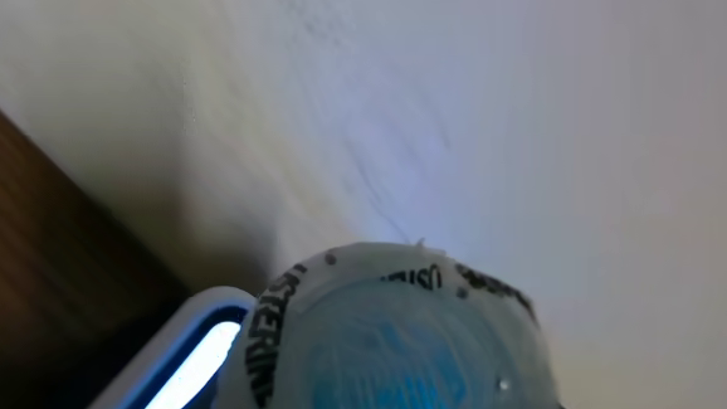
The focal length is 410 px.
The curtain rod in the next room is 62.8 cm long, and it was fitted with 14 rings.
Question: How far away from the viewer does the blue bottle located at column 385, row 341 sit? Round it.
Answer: Around 0.07 m

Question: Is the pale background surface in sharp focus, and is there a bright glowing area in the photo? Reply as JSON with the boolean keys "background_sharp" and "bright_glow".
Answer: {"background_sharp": false, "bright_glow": true}

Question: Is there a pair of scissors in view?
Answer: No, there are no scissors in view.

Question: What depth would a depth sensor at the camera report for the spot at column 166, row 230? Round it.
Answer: Around 0.22 m

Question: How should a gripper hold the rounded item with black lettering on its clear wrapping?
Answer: Grip its sides gently, without tearing the wrapping.

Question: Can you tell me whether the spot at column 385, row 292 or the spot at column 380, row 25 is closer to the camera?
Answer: The spot at column 385, row 292

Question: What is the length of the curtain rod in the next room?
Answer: The curtain rod in the next room is 62.8 cm long.

